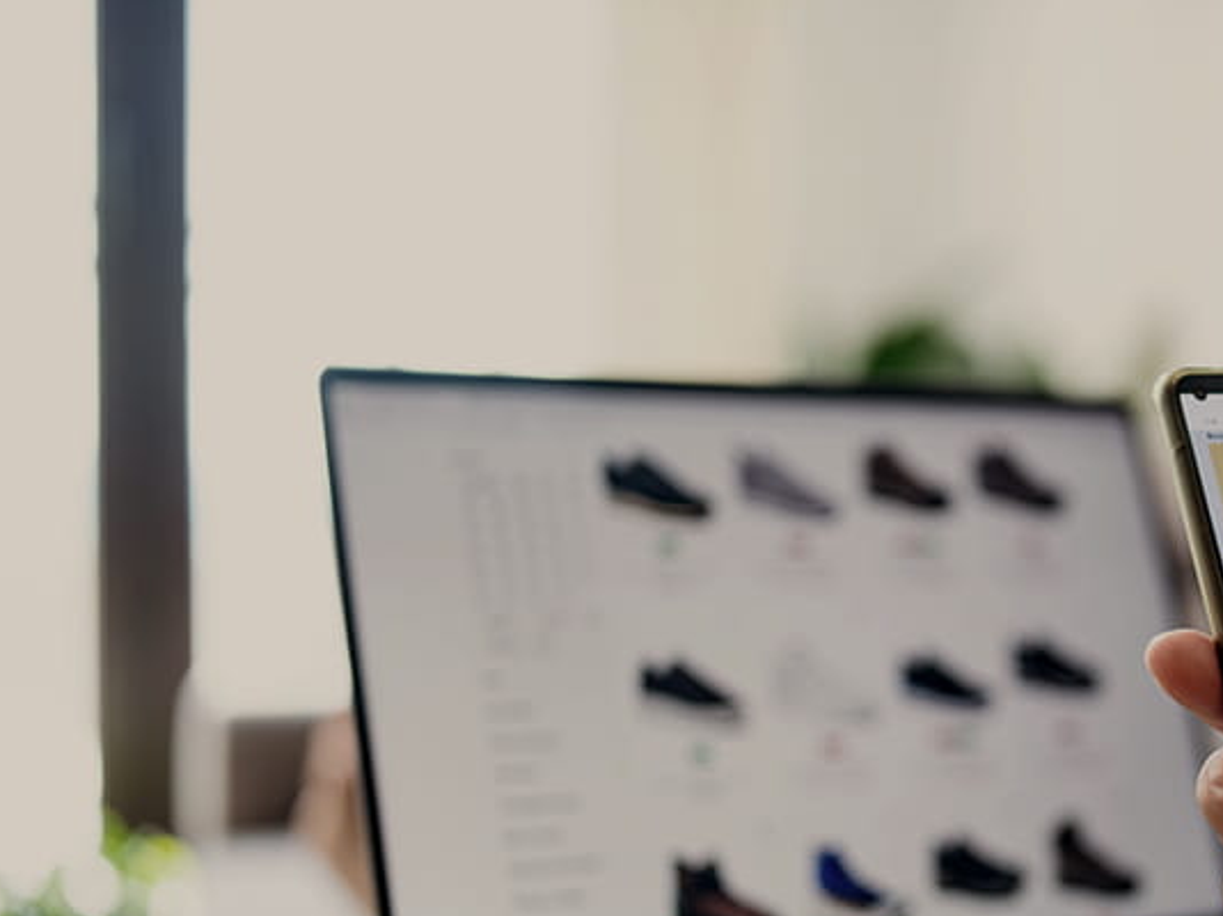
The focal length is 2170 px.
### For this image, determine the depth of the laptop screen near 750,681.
Close to 75.4 cm.

